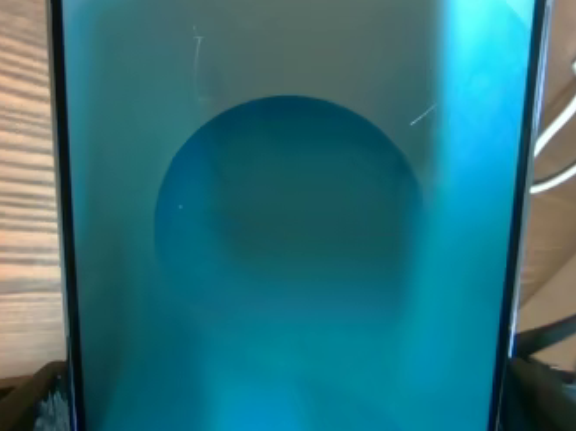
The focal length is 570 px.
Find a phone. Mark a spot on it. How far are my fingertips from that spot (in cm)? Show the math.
Where the fingertips would meet: at (279, 391), depth ≈ 9.5 cm
Phone: at (301, 42), depth ≈ 7.8 cm
Forward = object depth - fingertip depth = 7.8 - 9.5 = -1.7 cm
Right of the fingertips ≈ 0.3 cm
Down from the fingertips ≈ -5.5 cm
Total distance = √(forward² + right² + down²) = √((-1.7)² + 0.3² + (-5.5)²) = 5.8 cm
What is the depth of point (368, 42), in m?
0.08
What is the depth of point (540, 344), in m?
0.37
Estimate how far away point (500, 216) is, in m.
0.08
